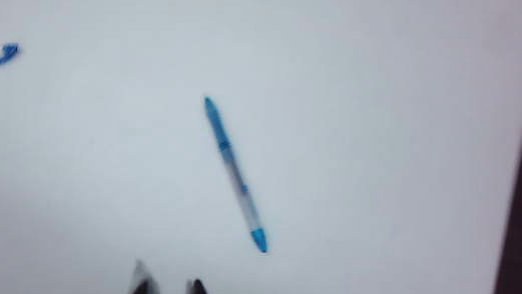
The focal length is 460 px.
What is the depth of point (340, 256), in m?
0.34
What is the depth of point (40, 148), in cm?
39.6
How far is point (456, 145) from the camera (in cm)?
36.5
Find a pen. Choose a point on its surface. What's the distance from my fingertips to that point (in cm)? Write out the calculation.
Where the fingertips would meet: at (163, 288), depth ≈ 9.6 cm
Pen: at (233, 172), depth ≈ 37.3 cm
Forward = object depth - fingertip depth = 37.3 - 9.6 = 27.7 cm
Right of the fingertips ≈ 3.2 cm
Down from the fingertips ≈ 1.4 cm
Distance = √(forward² + right² + down²) = √(27.7² + 3.2² + 1.4²) = 27.9 cm
